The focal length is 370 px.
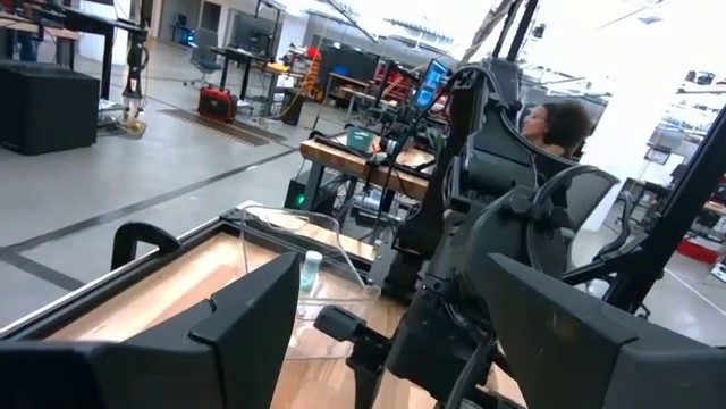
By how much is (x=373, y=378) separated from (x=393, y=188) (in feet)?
4.653

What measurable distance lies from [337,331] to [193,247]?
1.416 ft

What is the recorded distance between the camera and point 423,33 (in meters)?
4.707

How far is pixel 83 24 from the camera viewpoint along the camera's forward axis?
319.2cm

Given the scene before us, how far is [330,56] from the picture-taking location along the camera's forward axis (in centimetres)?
506.8

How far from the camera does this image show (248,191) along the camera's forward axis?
318.0cm

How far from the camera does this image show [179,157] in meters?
3.440

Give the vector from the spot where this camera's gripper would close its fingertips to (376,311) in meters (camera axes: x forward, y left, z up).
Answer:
(0.513, -0.008, -0.158)

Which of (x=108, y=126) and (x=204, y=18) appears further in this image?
(x=204, y=18)

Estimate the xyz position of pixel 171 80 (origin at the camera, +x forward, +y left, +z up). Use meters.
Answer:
(5.674, 3.012, 1.980)

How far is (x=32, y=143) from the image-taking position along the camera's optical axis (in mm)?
2578

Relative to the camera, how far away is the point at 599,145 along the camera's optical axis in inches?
176.29

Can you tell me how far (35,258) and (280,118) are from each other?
411.4cm

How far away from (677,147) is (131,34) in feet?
20.200

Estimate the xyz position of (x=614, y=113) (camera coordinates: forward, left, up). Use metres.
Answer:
(4.367, -2.991, 1.132)

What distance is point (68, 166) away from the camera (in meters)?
2.626

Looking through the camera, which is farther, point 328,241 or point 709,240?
point 709,240

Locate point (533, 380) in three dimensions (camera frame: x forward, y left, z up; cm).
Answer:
(8.2, -3.8, -3.9)

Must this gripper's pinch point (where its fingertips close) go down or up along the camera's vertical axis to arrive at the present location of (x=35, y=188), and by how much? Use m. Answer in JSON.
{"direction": "up", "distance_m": 0.138}

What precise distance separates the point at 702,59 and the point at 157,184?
5668mm

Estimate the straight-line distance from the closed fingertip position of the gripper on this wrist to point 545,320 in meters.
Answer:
0.043

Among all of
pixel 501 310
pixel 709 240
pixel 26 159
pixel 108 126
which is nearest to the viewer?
pixel 501 310

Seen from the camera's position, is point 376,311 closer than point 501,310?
No

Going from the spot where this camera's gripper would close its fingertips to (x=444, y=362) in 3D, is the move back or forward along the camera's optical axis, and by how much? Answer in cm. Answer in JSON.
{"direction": "forward", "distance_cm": 16.6}

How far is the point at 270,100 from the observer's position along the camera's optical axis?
17.497 feet

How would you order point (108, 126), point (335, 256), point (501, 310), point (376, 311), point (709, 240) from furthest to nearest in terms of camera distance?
point (709, 240)
point (108, 126)
point (335, 256)
point (376, 311)
point (501, 310)

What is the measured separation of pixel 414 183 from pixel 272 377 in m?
1.594
